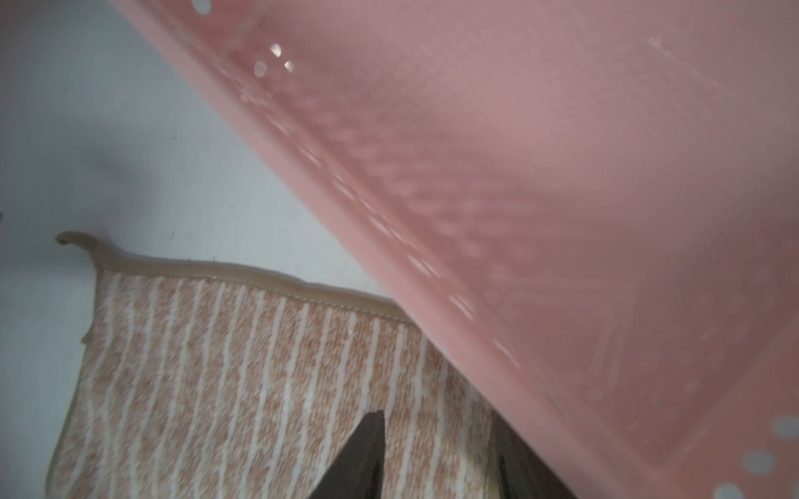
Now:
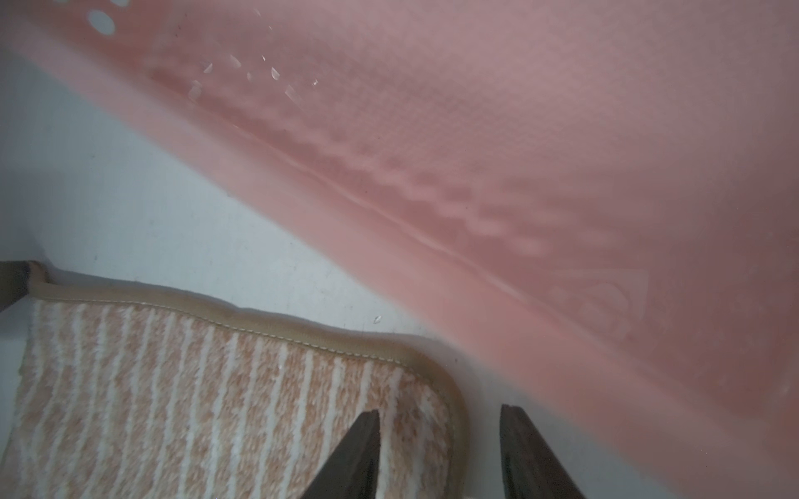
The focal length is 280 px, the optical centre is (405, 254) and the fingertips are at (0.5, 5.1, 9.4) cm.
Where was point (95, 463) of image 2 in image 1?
[166, 420]
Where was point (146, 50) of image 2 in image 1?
[232, 32]
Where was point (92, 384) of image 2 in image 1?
[162, 349]
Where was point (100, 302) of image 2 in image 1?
[175, 276]
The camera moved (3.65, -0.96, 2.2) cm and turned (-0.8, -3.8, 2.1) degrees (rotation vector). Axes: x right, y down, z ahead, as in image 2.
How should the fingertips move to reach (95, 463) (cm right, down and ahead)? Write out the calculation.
Match in image 1: (166, 420)
Lens distortion: small
Without the rotation = (166, 420) rotated by (0.8, 3.8, -2.1) degrees = (204, 414)
Shift in x = 204 - 95 = 109 px
Pixels from centre = 204 - 405 = -201 px
Depth = (focal length * move right - pixels from centre * move ahead) / shift = (280 * 3.65 - (-201) * 2.2) / 109 = (1022 - (-442.2)) / 109 = 1464.2 / 109 = 13.4 cm
Right of the camera ~ -14.9 cm
Down from the camera ~ 9.4 cm
From the fingertips = (right, down, depth) - fingertips = (-14.9, 9.4, 13.4) - (0.5, 5.1, 9.4) = (-15.4, 4.3, 4.0) cm
Would the fingertips close on that exact spot? no
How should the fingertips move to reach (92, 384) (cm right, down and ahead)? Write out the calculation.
Match in image 1: (162, 349)
Lens distortion: small
Without the rotation = (162, 349) rotated by (0.8, 3.8, -2.1) degrees = (197, 348)
Shift in x = 197 - 92 = 105 px
Pixels from centre = 197 - 405 = -208 px
Depth = (focal length * move right - pixels from centre * move ahead) / shift = (280 * 3.65 - (-208) * 2.2) / 105 = (1022 - (-457.6)) / 105 = 1479.6 / 105 = 14.1 cm
Right of the camera ~ -15.9 cm
Down from the camera ~ 6.1 cm
From the fingertips = (right, down, depth) - fingertips = (-15.9, 6.1, 14.1) - (0.5, 5.1, 9.4) = (-16.4, 1.0, 4.7) cm
Would the fingertips close on that exact spot? no
